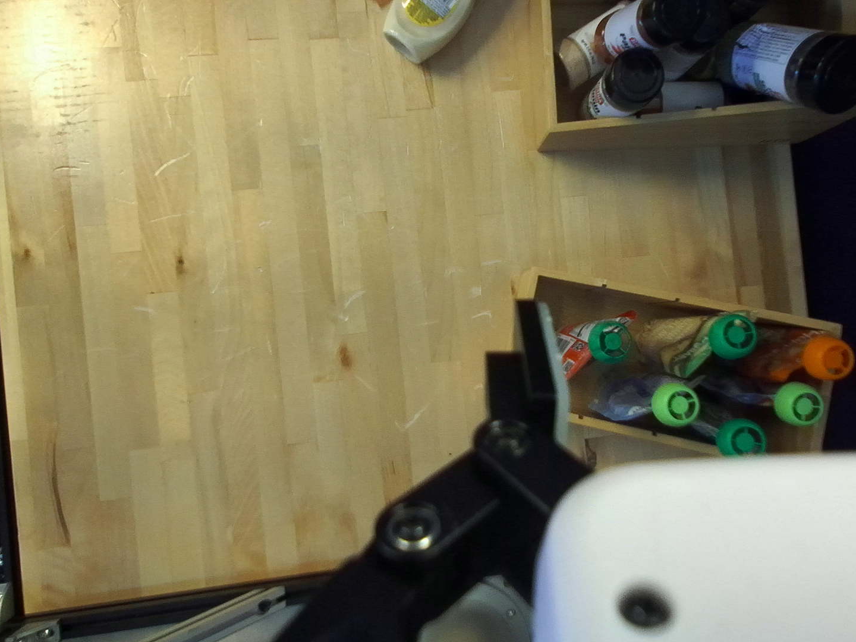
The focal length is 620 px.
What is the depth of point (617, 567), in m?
0.076
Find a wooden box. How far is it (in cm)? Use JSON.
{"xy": [776, 121], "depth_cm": 54.6}
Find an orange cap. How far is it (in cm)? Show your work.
Location: (828, 355)
Edges: (821, 379), (835, 337)
Span in pixels = √((835 - 821)² + (379 - 337)²) = 44 px
True span ≈ 3.2 cm
Distance from the camera = focal length × true span / span in pixels = 620 × 3.2 / 44 = 45.1 cm
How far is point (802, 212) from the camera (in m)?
0.765
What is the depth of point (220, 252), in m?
0.582
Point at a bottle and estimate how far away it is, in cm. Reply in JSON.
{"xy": [808, 68], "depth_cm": 45.3}
